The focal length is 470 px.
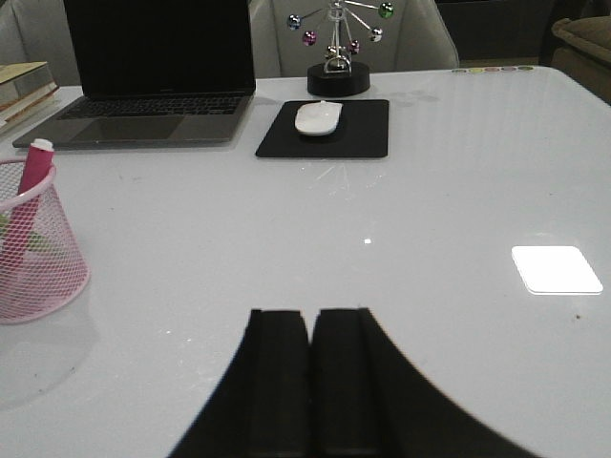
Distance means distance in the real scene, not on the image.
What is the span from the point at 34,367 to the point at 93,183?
0.28 metres

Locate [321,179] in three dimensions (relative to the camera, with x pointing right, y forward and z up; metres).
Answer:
(0.021, 0.525, 0.043)

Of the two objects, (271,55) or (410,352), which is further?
(271,55)

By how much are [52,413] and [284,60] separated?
892 mm

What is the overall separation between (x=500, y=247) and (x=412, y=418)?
0.36 m

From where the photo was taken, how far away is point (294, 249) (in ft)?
1.36

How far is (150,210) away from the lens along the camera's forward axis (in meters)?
0.49

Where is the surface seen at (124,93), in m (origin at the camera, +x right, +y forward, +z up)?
(-0.303, 0.808, 0.212)

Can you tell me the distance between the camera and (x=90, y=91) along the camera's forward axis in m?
0.81

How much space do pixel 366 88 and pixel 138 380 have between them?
1.998 feet

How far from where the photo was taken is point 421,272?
380 millimetres

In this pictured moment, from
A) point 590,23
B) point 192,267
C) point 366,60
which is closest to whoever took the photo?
point 192,267

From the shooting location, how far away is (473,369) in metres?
0.30

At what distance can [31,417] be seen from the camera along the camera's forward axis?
289 millimetres

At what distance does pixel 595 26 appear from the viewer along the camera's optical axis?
1368 mm

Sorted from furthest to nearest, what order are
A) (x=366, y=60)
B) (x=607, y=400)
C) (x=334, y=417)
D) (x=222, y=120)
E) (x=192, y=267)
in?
1. (x=366, y=60)
2. (x=222, y=120)
3. (x=192, y=267)
4. (x=607, y=400)
5. (x=334, y=417)

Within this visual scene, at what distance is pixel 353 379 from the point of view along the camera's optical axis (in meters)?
0.09

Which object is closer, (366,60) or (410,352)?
(410,352)

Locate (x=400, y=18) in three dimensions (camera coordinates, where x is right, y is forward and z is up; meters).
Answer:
(0.198, 0.957, 0.403)

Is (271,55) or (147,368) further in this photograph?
(271,55)

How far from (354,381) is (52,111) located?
847mm

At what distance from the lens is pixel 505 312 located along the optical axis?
0.34 meters
